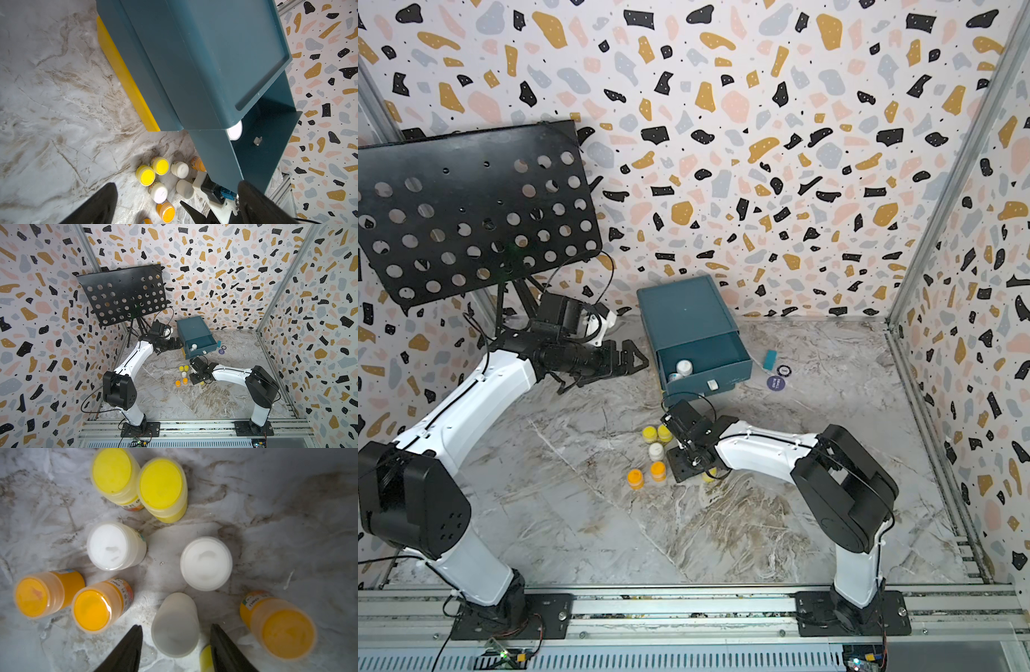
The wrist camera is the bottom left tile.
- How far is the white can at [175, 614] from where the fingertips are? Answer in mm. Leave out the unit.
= 17
